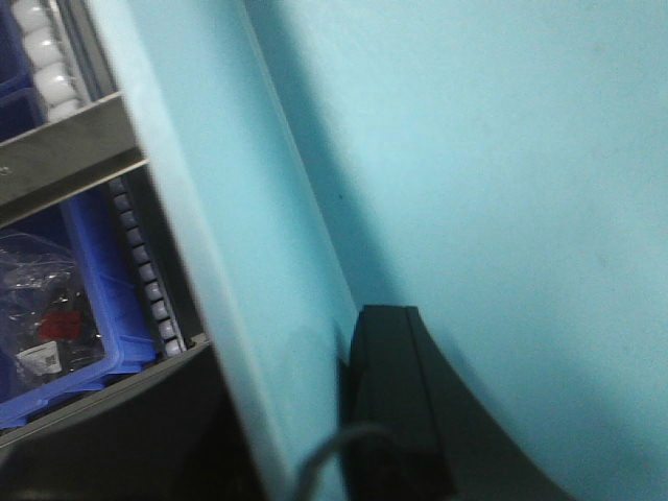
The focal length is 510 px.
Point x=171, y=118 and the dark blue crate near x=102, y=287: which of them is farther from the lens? the dark blue crate near x=102, y=287
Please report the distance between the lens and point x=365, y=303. 0.16 meters
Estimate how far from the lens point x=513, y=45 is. 0.16 meters
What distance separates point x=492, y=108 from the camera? 0.17 meters
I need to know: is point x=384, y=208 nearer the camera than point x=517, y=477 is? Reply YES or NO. NO
